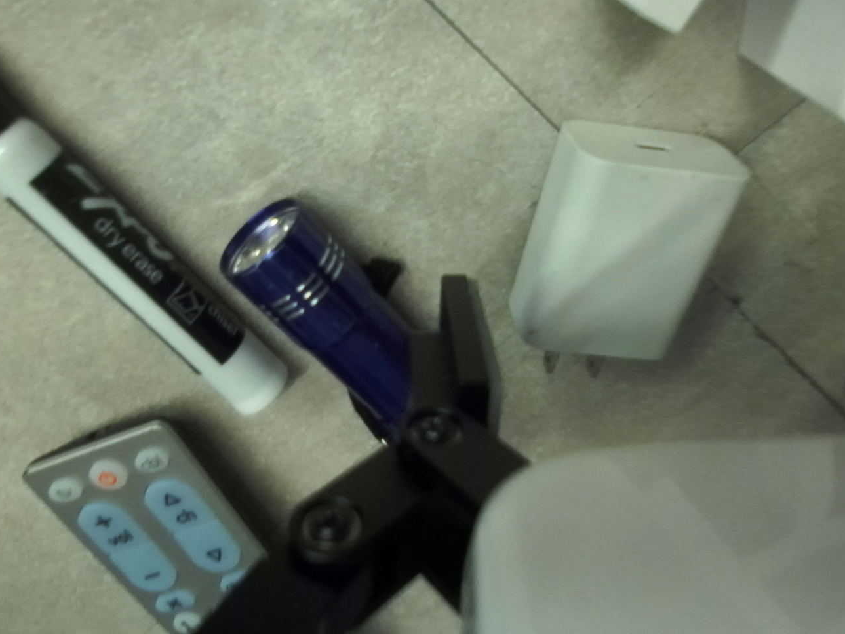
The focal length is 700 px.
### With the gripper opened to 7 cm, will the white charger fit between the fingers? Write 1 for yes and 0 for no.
1

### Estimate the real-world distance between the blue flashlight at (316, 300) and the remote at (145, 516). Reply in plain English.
A string stretched from the blue flashlight to the remote would measure 9.8 cm.

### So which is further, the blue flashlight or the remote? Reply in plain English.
Seen from the camera, of the blue flashlight and the remote the further one is the remote.

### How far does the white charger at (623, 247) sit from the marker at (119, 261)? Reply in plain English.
Measured point to point, the marker and the white charger are 11.6 cm apart.

